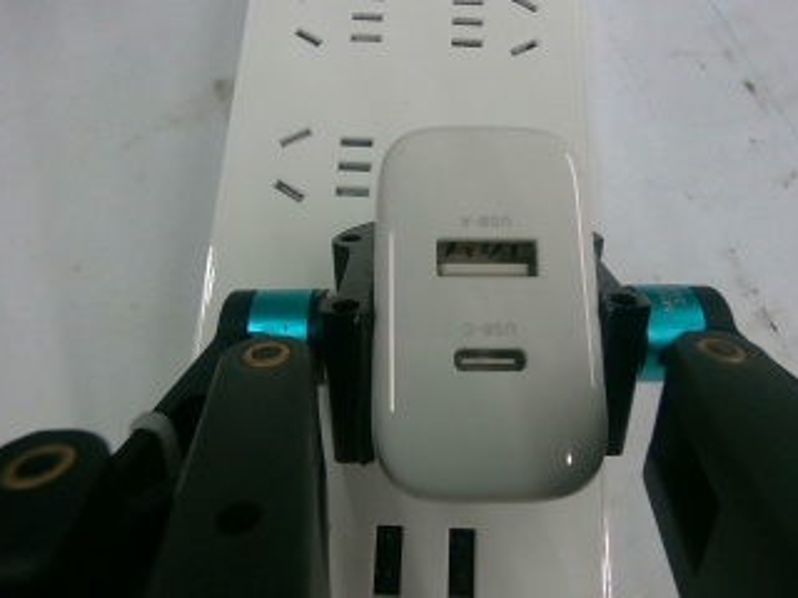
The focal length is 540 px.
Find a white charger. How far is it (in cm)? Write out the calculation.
Pixel: (487, 379)
Edge pixels: (488, 130), (488, 499)
Apparent size = 499 - 130 = 369 px
Real size ≈ 5.7 cm
Distance from the camera = focal length · real size / apparent size = 540 · 5.7 / 369 = 8.3 cm
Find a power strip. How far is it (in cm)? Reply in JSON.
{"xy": [365, 71], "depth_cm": 13.2}
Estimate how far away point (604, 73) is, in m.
0.167
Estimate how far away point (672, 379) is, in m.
0.076
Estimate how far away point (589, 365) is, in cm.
7.8
